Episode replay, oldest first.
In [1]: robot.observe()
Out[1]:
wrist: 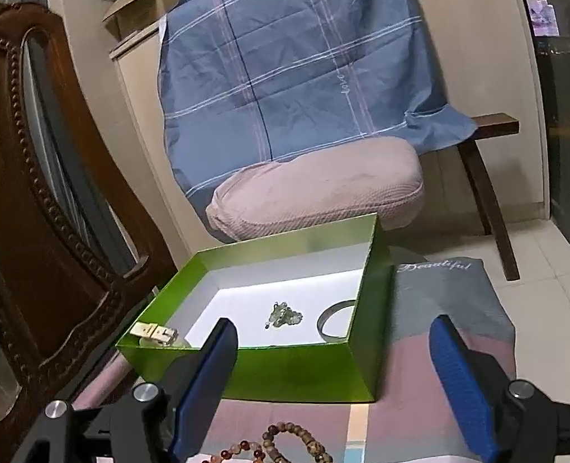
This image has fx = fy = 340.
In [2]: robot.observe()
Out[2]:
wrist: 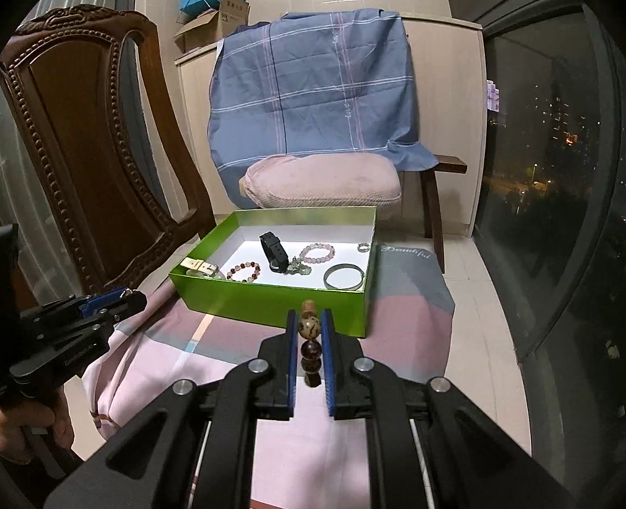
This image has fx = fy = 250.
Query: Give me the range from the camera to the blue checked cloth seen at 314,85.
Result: ~89.4 cm
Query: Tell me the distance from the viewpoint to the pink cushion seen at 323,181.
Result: ~52.8 cm
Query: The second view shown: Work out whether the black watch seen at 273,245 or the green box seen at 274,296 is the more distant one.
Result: The black watch
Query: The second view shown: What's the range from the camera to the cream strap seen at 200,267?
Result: ~33.7 cm
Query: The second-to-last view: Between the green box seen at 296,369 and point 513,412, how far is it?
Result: ~20.6 cm
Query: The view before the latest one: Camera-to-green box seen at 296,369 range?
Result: ~25.0 cm
